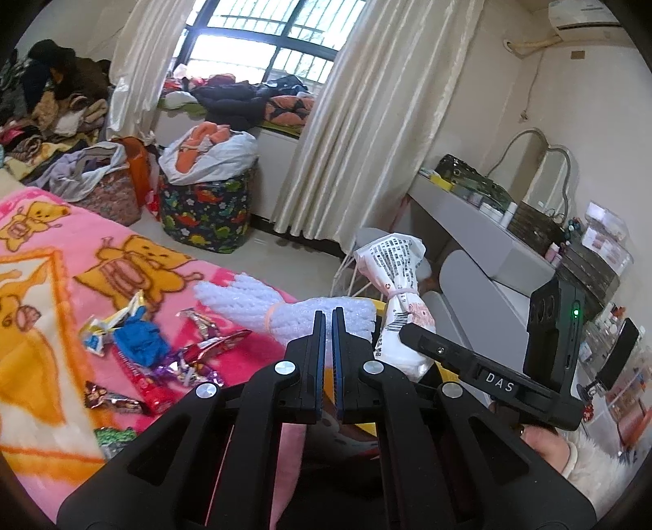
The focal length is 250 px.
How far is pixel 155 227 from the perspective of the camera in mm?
1206

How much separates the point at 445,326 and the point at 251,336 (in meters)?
0.682

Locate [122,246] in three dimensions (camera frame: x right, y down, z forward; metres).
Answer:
(-0.357, -0.023, 0.334)

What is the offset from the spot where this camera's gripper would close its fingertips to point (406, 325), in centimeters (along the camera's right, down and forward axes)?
(6.6, 1.9, 6.0)

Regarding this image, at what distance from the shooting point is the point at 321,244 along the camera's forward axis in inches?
64.79

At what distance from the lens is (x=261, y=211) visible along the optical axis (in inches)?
60.07

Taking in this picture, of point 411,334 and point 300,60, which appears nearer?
point 411,334

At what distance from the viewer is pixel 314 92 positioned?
1357 mm

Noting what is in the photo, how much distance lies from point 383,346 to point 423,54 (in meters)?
1.495

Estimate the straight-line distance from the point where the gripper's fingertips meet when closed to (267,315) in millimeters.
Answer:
67

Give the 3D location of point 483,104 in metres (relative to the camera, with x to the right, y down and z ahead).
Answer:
(1.002, -0.989, 1.136)

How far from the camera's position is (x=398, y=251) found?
25.4cm

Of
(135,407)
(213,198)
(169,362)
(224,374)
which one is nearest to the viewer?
(135,407)

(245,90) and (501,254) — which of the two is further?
(245,90)

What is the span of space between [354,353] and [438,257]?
1.669 meters

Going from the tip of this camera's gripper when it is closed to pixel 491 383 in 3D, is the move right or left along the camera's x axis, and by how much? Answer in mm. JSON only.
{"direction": "right", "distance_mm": 103}

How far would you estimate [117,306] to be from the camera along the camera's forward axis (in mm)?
257

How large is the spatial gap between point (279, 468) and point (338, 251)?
149.4cm

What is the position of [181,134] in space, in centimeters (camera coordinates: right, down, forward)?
(-94.6, -81.7, 129.3)

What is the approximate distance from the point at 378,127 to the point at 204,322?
129.4 cm

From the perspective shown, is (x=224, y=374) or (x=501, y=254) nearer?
(x=224, y=374)

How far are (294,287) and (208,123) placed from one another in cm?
94.2

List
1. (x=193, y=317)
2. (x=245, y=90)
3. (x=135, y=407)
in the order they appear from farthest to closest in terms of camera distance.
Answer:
(x=245, y=90)
(x=193, y=317)
(x=135, y=407)

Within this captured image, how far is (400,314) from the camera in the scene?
0.208 meters

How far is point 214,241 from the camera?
1.194 metres

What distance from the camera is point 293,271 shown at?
139.1 cm

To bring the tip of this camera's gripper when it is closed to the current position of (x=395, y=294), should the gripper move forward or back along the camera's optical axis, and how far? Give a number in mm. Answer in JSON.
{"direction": "forward", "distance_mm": 95}
